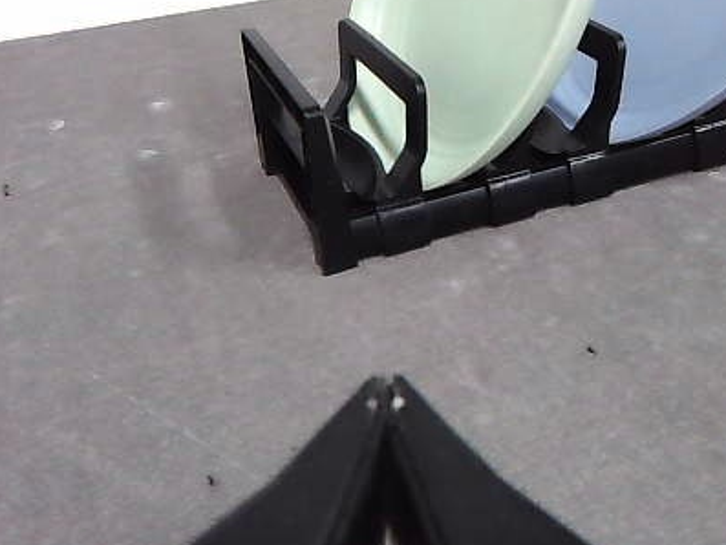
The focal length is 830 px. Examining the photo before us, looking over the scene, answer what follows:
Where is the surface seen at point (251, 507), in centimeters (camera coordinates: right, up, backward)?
(-1.2, -2.5, -9.1)

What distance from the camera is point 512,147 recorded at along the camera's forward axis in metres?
0.40

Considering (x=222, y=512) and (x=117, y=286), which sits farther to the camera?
(x=117, y=286)

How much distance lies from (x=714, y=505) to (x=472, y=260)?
5.88 inches

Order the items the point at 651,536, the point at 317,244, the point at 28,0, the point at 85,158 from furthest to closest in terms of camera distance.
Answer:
1. the point at 28,0
2. the point at 85,158
3. the point at 317,244
4. the point at 651,536

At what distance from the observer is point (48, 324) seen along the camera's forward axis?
0.35m

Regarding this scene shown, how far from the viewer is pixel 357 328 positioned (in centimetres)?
33.7

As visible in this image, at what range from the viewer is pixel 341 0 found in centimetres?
69.5

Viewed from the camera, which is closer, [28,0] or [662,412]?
[662,412]

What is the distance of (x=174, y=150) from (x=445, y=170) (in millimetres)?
187

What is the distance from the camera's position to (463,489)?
9.3cm

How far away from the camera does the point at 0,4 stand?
0.66 meters

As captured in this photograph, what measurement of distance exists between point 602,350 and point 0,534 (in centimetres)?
21.4

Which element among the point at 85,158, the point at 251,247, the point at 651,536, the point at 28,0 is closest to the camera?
the point at 651,536

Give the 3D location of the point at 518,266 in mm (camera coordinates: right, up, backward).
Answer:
(68, 3, -362)

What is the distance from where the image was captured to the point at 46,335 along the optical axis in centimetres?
34.7

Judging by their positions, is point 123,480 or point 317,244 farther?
point 317,244

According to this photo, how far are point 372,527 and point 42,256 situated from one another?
0.33 meters

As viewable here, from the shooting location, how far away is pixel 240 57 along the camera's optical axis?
599 millimetres

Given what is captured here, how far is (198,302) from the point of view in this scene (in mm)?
359

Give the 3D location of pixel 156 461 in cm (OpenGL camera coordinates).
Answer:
(-7.0, -6.4, -28.6)

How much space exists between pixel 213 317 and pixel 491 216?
0.14 m
